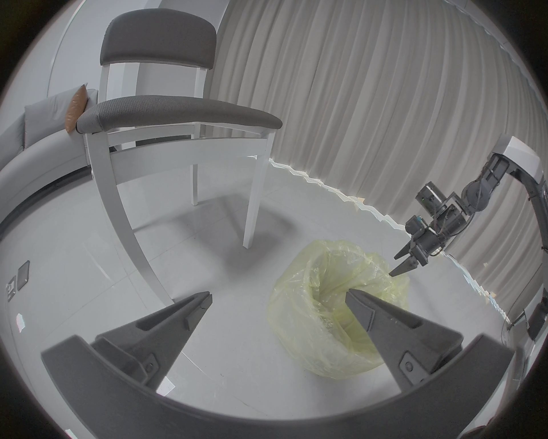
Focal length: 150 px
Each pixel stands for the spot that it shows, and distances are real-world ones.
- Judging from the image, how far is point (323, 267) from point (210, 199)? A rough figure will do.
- 68 cm.
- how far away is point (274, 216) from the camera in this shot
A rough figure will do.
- 77 cm.
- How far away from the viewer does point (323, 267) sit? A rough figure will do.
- 30 cm.
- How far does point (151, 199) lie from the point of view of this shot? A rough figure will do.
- 63 cm.
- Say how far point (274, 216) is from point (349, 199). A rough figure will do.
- 89 cm.
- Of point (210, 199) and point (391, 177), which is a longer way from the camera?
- Point (391, 177).
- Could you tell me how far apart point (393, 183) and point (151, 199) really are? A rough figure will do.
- 172 cm.
